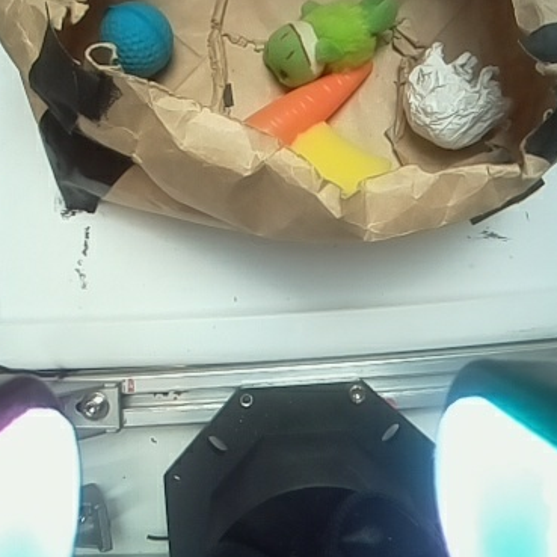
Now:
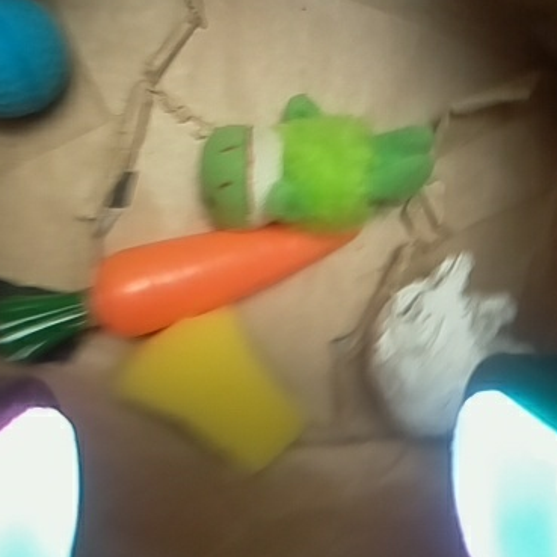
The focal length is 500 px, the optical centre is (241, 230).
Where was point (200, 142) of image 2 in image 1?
[259, 53]
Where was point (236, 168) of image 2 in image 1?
[293, 42]
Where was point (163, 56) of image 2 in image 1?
[218, 14]
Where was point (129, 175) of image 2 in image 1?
[227, 86]
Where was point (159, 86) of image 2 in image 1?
[223, 31]
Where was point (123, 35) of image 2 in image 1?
[190, 11]
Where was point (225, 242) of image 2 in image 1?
[300, 92]
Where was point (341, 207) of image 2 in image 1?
[357, 41]
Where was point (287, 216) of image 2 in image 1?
[331, 58]
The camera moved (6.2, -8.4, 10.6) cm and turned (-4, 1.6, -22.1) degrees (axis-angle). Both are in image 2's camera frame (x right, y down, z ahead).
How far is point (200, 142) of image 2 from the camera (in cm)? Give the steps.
Match in image 1: (259, 53)
Lens distortion: small
Corrected for the turn = (259, 53) rotated by (4, -1.6, 22.1) degrees = (319, 32)
Parallax in x = 319 - 200 = 119 px
Pixels from centre = 319 - 241 = 78 px
Depth = (focal length * move right - pixels from centre * move ahead) / parallax = (500 * 6.2 - 78 * 10.6) / 119 = (3100 - 826.8) / 119 = 2273.2 / 119 = 19.1 cm
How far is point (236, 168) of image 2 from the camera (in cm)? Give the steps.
Match in image 1: (293, 42)
Lens distortion: small
Corrected for the turn = (293, 42) rotated by (4, -1.6, 22.1) degrees = (356, 35)
Parallax in y = 35 - 168 = -133 px
Pixels from centre = 35 - 230 = -195 px
Depth = (focal length * move down - pixels from centre * move ahead) / parallax = (500 * (-8.4) - (-195) * 10.6) / (-133) = (-4200 - (-2067)) / (-133) = -2133 / (-133) = 16.0 cm
